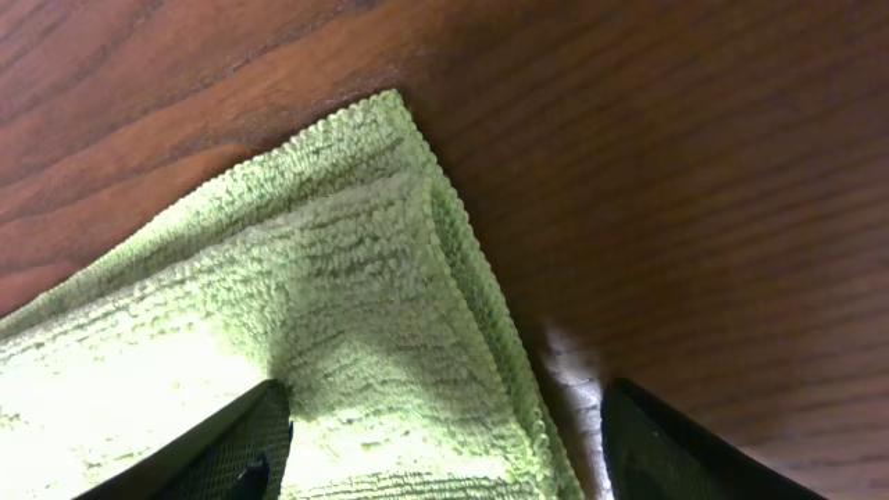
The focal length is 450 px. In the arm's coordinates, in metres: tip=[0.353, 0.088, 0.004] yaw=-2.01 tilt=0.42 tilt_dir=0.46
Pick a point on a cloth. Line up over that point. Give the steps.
Cloth: at (303, 278)
Where the gripper would land: (446, 403)
Error right in the picture ≈ -0.032 m
Error up in the picture ≈ 0.027 m
Picture right, in the arm's axes = (cos(yaw), sin(yaw)) = (cos(-2.01), sin(-2.01)) = (-0.425, -0.905)
Picture up, in the arm's axes = (-sin(yaw), cos(yaw)) = (0.905, -0.425)
Move = error right × picture right + error up × picture up = -0.032 × (-0.425, -0.905) + 0.027 × (0.905, -0.425) = (0.038, 0.017) m
Goal = tip + move = (0.353, 0.088) + (0.038, 0.017) = (0.391, 0.105) m
Length of the move = √(0.038² + 0.017²) = 0.042 m
Lined up before moving (within 0.02 m)? 0.042 ≥ 0.02, so no
